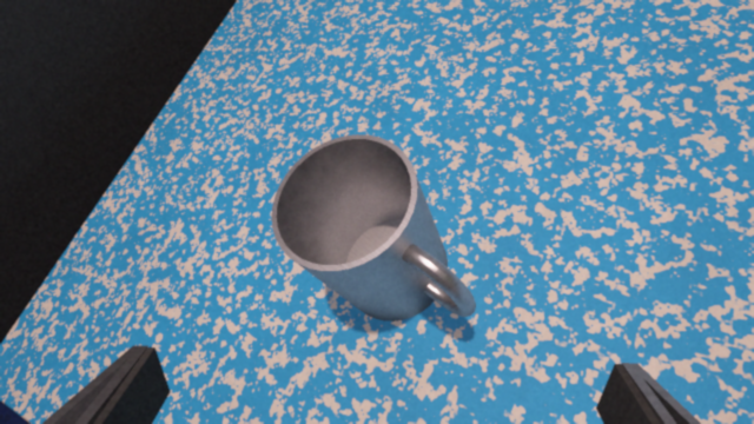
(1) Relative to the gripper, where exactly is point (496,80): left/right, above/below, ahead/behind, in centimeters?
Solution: 9.6 cm to the right, 2.3 cm up, 30.0 cm forward.
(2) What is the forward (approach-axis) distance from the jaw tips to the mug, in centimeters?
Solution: Around 19.1 cm.
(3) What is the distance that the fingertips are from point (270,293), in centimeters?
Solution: Around 23.8 cm.
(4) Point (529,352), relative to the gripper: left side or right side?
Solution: Right.
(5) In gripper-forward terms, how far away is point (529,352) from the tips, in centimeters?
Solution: Around 11.0 cm.
